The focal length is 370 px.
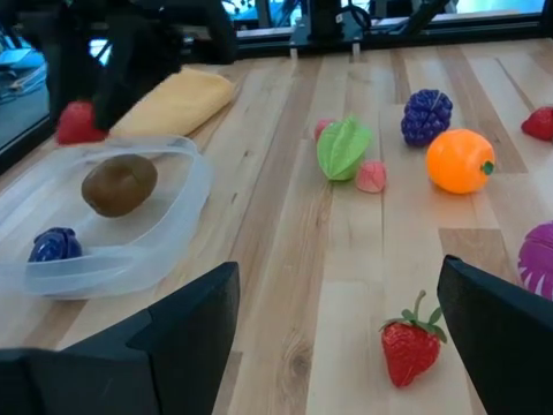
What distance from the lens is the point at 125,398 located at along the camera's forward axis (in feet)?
0.175

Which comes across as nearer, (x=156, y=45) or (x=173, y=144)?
(x=156, y=45)

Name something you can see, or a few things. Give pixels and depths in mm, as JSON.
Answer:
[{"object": "tub", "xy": [91, 225], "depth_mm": 356}, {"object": "brown kiwi", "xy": [119, 183], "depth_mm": 327}]

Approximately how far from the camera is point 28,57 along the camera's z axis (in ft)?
11.903

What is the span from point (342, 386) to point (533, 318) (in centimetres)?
16.4

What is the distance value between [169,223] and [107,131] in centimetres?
7.9

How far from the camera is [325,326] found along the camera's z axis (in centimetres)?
23.9

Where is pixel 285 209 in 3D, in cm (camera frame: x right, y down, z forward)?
(0.8, 0.2, 33.6)

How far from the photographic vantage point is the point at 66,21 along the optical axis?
27.8 cm

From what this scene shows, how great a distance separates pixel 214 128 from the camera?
48.3 cm

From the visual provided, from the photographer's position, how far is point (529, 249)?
22.1 cm

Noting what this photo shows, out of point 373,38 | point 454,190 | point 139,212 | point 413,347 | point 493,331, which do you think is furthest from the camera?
point 373,38

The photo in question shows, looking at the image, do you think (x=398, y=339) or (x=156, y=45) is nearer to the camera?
(x=398, y=339)

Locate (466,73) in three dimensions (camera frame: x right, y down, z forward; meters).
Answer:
(0.267, -0.189, 0.508)

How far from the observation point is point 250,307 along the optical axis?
10.25 inches

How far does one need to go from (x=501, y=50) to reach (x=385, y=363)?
0.557m

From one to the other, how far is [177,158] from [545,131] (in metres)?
0.387

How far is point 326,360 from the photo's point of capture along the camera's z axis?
8.70 inches
